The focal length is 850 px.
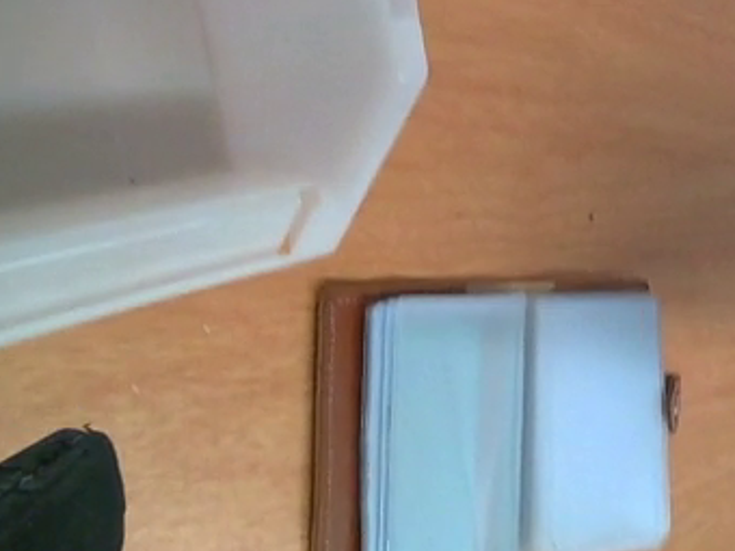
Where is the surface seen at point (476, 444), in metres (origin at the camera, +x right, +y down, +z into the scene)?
(0.037, 0.056, 0.287)

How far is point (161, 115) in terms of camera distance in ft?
0.737

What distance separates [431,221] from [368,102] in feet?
0.347

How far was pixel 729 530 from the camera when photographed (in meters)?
0.401

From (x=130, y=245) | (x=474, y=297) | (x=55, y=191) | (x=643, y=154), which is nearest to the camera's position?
(x=130, y=245)

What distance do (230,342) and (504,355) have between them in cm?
10.0

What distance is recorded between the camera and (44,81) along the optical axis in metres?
0.207

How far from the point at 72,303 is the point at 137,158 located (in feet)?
0.175

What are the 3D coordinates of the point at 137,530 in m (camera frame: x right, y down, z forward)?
(-0.058, 0.064, 0.231)

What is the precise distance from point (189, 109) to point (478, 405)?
0.135m

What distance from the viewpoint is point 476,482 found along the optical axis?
288mm

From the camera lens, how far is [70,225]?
0.567 feet

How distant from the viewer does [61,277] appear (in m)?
0.175

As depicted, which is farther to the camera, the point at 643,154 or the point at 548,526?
the point at 643,154

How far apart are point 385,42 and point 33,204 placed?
94 mm

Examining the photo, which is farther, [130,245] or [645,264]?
[645,264]

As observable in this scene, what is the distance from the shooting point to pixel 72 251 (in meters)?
0.172

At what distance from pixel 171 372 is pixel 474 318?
10.1 cm

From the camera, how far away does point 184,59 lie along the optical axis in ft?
0.745

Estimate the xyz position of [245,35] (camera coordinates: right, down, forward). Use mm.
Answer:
(-31, -62, 217)

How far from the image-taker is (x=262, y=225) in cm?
20.0

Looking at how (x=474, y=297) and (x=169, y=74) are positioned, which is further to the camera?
(x=474, y=297)

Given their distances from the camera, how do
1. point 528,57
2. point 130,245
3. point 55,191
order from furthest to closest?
point 528,57, point 55,191, point 130,245
